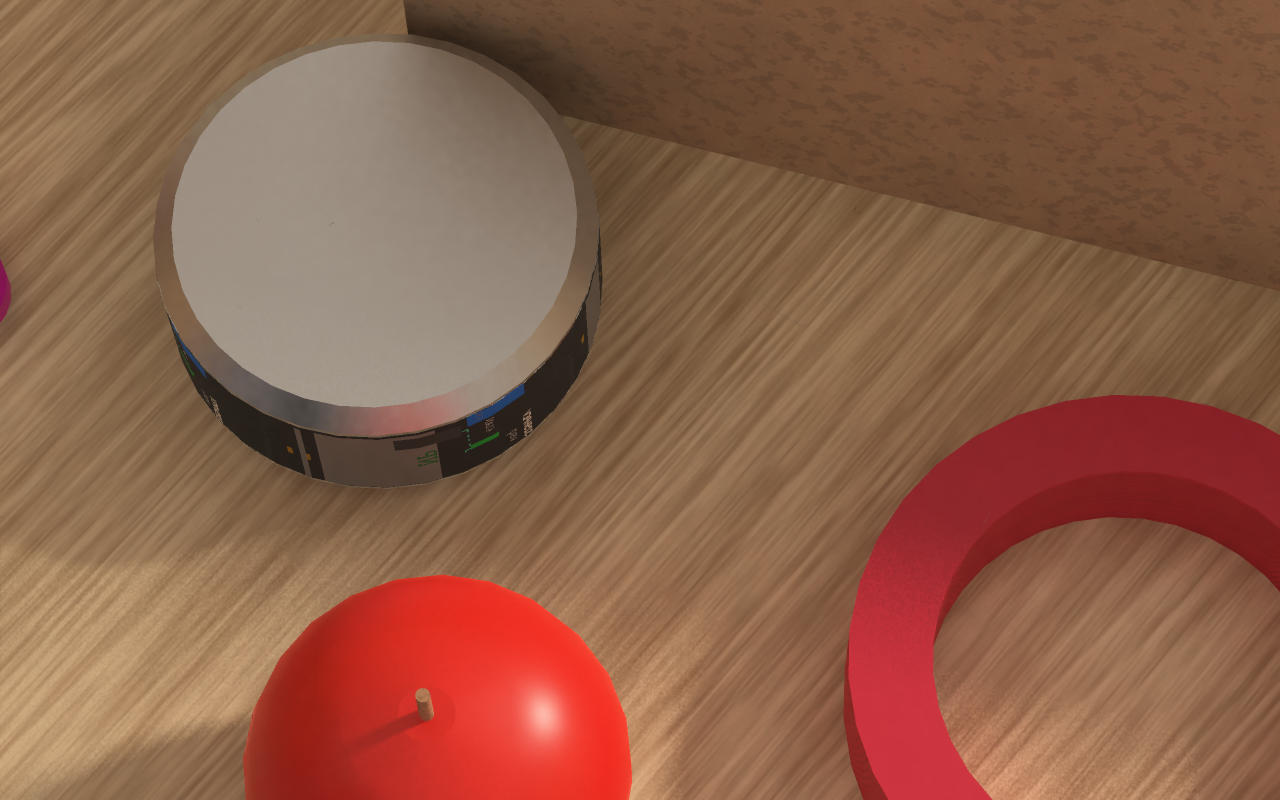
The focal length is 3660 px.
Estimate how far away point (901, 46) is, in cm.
67.7
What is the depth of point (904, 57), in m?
0.680
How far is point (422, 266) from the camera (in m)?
0.690
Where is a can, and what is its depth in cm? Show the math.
Position in the image: (380, 259)
Edges: (321, 42), (445, 478)
Apparent span = √((445 - 321)² + (478 - 42)²) = 453 px
True span ≈ 8.8 cm
Distance from the camera = focal length · true span / apparent span = 3660 · 8.8 / 453 = 71.1 cm
